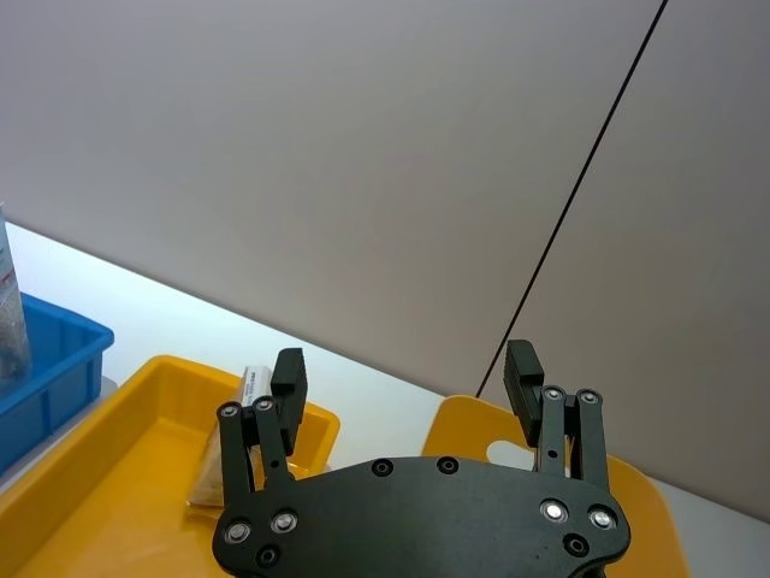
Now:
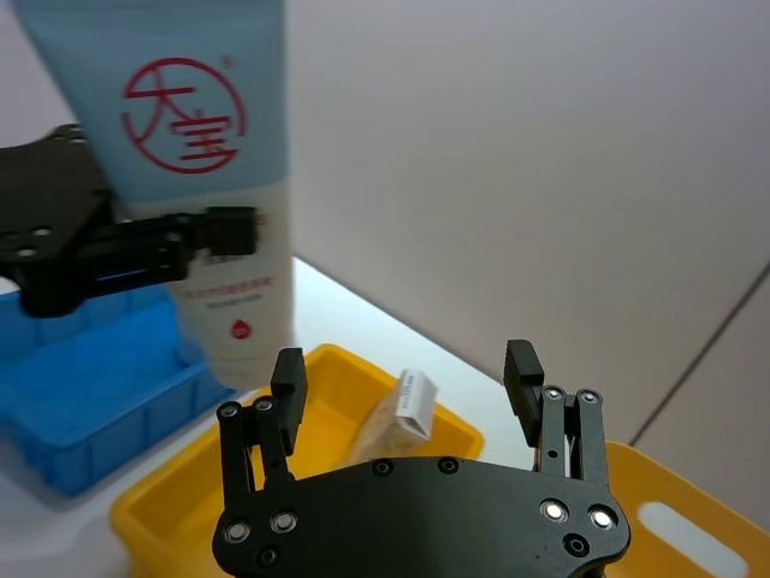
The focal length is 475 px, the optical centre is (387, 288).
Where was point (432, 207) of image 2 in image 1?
[261, 195]
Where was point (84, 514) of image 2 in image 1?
out of view
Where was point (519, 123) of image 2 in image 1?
[335, 103]
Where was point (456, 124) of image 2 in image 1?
[273, 106]
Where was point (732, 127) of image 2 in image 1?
[519, 100]
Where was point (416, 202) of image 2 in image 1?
[244, 191]
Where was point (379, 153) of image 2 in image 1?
[195, 141]
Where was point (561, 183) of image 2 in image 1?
[383, 161]
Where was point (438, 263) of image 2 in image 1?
[276, 251]
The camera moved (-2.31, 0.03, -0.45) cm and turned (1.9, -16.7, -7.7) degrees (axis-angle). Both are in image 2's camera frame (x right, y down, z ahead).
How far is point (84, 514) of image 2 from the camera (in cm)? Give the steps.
Same point in image 1: out of view, so can't triangulate
Depth ≈ 34.2 cm
